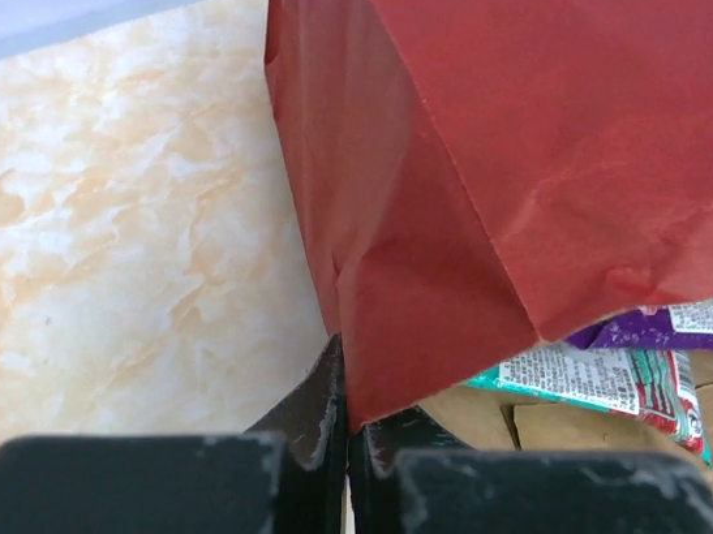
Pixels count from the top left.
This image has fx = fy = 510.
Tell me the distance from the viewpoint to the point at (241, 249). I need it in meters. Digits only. 0.246
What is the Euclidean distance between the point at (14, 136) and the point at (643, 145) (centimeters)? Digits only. 27.1
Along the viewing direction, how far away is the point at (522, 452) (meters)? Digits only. 0.033
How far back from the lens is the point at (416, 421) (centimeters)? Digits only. 8.4
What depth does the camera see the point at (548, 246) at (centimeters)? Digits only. 8.1
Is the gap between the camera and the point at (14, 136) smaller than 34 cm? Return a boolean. true
